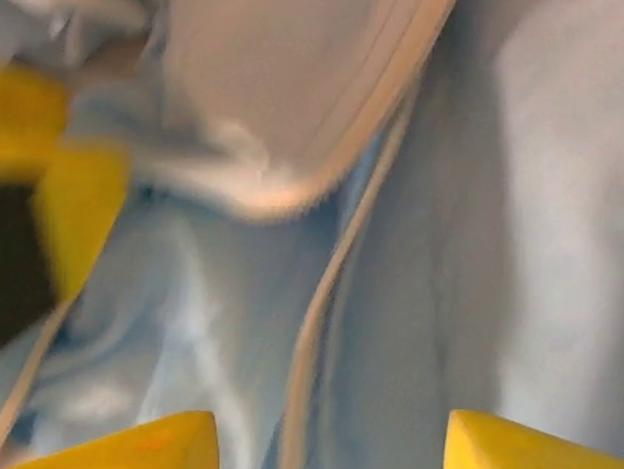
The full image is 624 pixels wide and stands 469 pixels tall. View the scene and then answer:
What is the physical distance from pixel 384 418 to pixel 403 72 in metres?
0.105

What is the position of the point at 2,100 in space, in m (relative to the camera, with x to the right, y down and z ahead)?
(-0.095, -0.041, 0.181)

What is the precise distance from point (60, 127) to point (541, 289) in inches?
6.21

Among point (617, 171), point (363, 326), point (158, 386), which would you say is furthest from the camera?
point (158, 386)

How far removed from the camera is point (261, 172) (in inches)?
6.45

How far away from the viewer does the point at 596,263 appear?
153 millimetres

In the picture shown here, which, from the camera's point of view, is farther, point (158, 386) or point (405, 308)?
point (158, 386)

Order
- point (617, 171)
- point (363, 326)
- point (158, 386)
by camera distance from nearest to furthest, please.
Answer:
point (617, 171), point (363, 326), point (158, 386)

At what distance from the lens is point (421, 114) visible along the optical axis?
0.171m

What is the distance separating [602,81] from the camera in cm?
14.3

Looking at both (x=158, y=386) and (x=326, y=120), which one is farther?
(x=158, y=386)

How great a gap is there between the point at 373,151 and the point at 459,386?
0.247ft

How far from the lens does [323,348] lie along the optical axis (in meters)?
0.186

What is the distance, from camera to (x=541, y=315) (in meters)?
0.162

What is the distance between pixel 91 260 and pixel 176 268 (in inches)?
2.32

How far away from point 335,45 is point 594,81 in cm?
6.9

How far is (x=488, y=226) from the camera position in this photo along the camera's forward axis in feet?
0.528

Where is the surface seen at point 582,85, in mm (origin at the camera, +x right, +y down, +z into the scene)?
(69, -38, 146)

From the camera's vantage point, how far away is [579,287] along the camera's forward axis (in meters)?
0.156

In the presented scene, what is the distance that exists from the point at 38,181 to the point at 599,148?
0.137m

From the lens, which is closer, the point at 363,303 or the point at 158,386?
the point at 363,303

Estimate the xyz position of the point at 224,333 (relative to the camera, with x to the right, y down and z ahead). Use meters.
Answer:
(-0.030, 0.034, 0.202)

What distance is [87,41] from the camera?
24.9 cm
